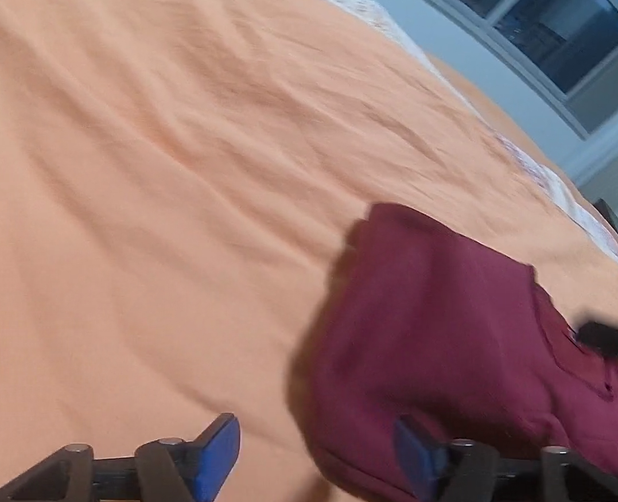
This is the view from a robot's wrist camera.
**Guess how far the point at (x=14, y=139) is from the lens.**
around 19.0 cm

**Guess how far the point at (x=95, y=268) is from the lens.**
around 18.3 cm

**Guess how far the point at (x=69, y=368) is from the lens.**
around 15.0 cm

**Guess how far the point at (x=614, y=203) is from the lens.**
around 212.4 cm

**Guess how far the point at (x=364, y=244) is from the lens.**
around 22.1 cm

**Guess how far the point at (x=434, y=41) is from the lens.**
around 209.1 cm

